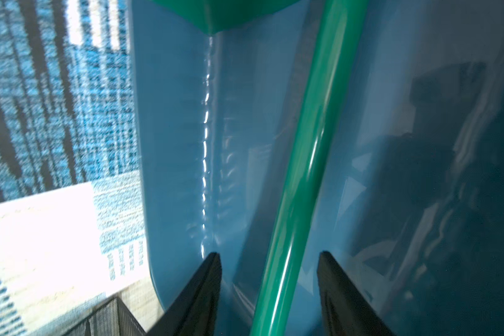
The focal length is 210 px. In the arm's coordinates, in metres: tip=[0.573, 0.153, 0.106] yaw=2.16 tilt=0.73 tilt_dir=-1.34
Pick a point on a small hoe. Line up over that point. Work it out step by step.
Small hoe: at (316, 118)
Going straight down, the gripper lands at: (304, 235)
Gap right in the picture ≈ 0.000 m
Gap up in the picture ≈ 0.060 m
Picture right, in the arm's axes = (cos(yaw), sin(yaw)) = (cos(2.16), sin(2.16)) = (-0.556, 0.831)
Picture up, in the arm's axes = (-sin(yaw), cos(yaw)) = (-0.831, -0.556)
Move = gap right · picture right + gap up · picture up = 0.000 · (-0.556, 0.831) + 0.060 · (-0.831, -0.556) = (-0.050, -0.033) m
New position = tip + move = (0.573, 0.153) + (-0.050, -0.033) = (0.523, 0.120) m
Length of the move = √((-0.050)² + (-0.033)²) = 0.060 m
Lined up before the move (within 0.02 m)? 0.060 ≥ 0.02, so no
